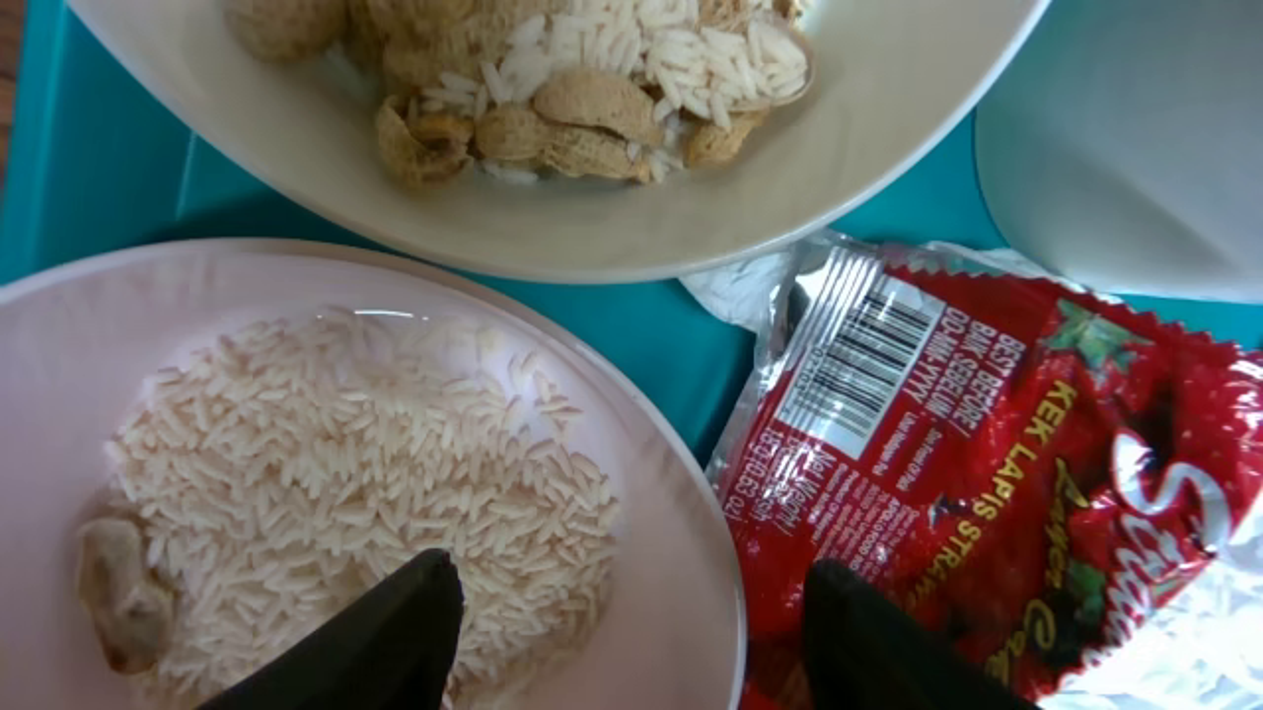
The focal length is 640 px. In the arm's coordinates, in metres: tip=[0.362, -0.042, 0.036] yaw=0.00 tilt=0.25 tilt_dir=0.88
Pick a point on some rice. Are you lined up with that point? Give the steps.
Rice: pixel (297, 480)
Going straight down, the gripper lands at: (601, 487)
Gap right in the image ≈ -0.055 m
Gap up in the image ≈ 0.006 m
Image right, in the arm's axes = (cos(yaw), sin(yaw)) = (cos(0.00), sin(0.00)) = (1.000, 0.000)
Image up, in the arm's axes = (-sin(yaw), cos(yaw)) = (0.000, 1.000)
Move = gap right × image right + gap up × image up = -0.055 × (1.000, 0.000) + 0.006 × (0.000, 1.000) = (-0.055, 0.006) m
Goal = tip + move = (0.362, -0.042) + (-0.055, 0.006) = (0.307, -0.036) m
Length of the move = √((-0.055)² + 0.006²) = 0.055 m
Lined up (within 0.02 m)? 0.055 ≥ 0.02, so no
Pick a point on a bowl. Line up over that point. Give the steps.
Bowl: pixel (103, 318)
Going straight down, the gripper lands at: (601, 487)
Gap right in the image ≈ -0.069 m
Gap up in the image ≈ 0.040 m
Image right, in the arm's axes = (cos(yaw), sin(yaw)) = (cos(0.00), sin(0.00)) = (1.000, 0.000)
Image up, in the arm's axes = (-sin(yaw), cos(yaw)) = (0.000, 1.000)
Move = gap right × image right + gap up × image up = -0.069 × (1.000, 0.000) + 0.040 × (0.000, 1.000) = (-0.069, 0.040) m
Goal = tip + move = (0.362, -0.042) + (-0.069, 0.040) = (0.293, -0.002) m
Length of the move = √((-0.069)² + 0.040²) = 0.080 m
Lined up to begin with (within 0.02 m)? 0.080 ≥ 0.02, so no
